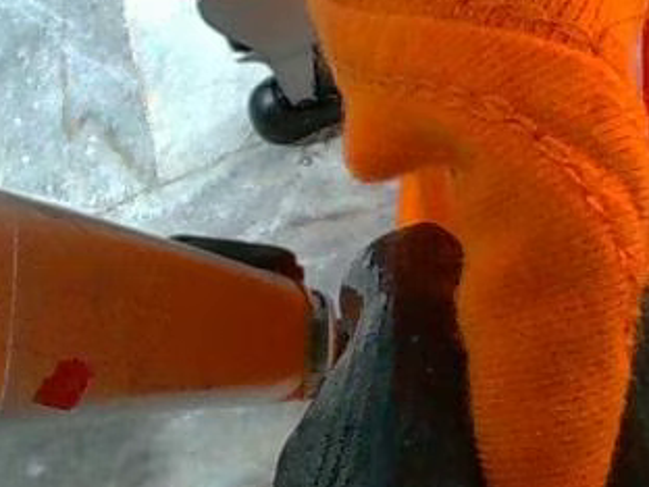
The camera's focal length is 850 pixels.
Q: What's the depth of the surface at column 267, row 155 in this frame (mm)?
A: 834 mm
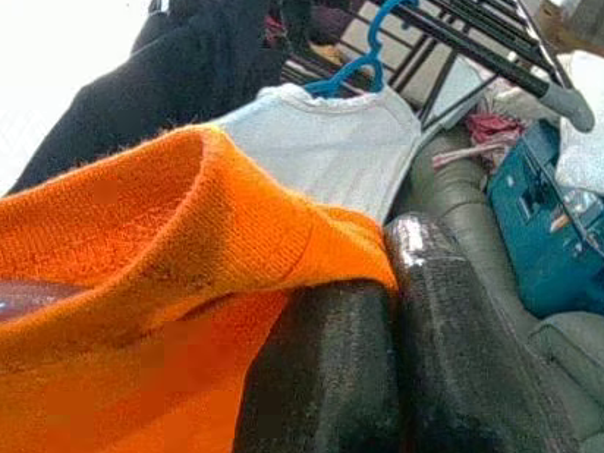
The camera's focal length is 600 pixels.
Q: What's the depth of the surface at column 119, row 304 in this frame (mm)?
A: 68 mm
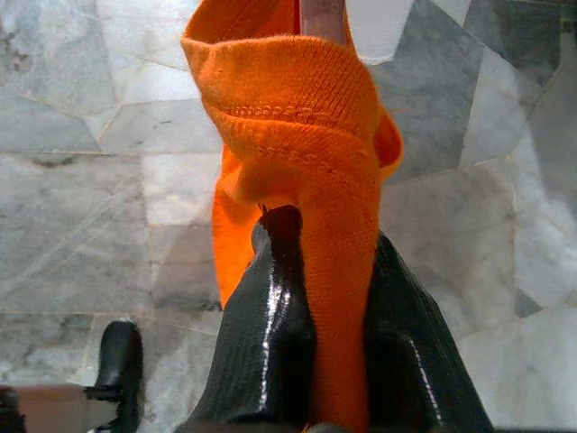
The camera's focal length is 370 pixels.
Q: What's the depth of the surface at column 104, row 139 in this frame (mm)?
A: 746 mm
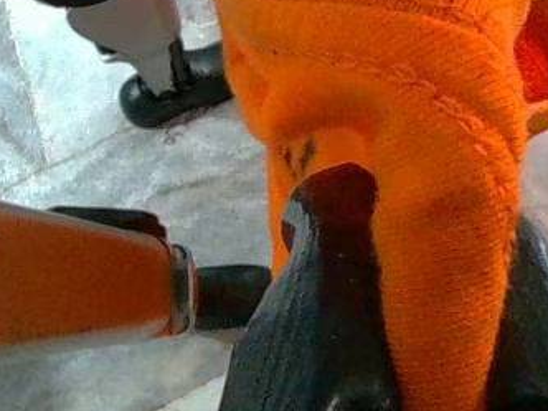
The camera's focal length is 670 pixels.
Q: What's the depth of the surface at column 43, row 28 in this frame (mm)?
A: 861 mm
